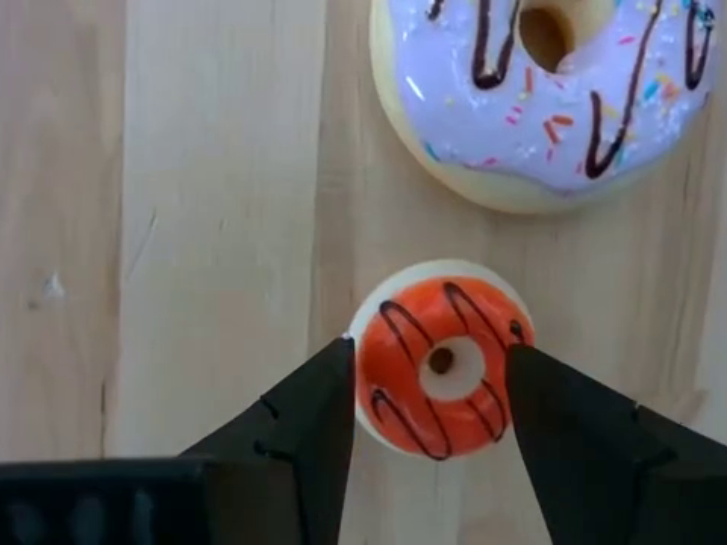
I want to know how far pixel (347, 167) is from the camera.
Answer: 12.2 cm
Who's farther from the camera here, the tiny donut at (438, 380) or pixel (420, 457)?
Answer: pixel (420, 457)
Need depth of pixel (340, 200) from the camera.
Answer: 12.2 cm
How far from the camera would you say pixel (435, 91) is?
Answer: 9.6 cm
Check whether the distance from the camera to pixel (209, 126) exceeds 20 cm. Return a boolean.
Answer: false
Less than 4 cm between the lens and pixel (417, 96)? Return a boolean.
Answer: false
